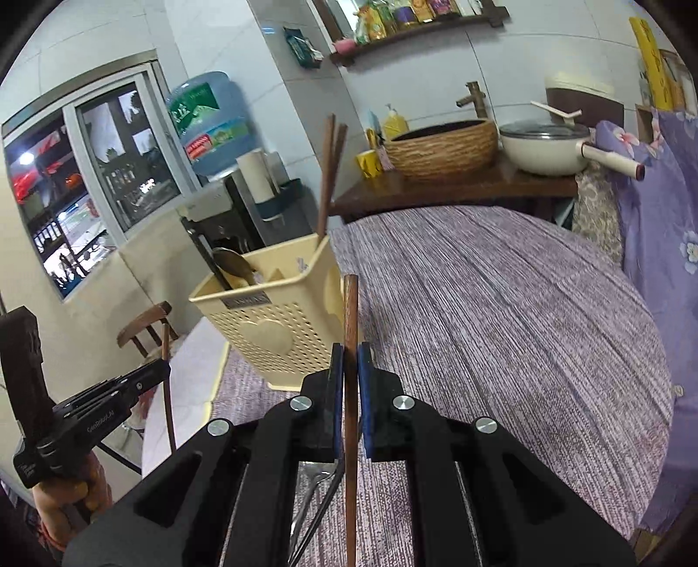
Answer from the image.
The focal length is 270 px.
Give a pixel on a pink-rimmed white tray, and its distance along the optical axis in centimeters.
This photo doesn't show any pink-rimmed white tray.
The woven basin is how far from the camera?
It's about 62.2 centimeters away.
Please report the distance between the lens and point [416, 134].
It's 86.7 centimeters away.
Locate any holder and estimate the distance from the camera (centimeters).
[279, 326], 21.9 centimeters
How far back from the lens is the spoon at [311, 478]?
It's about 19.7 centimeters away.
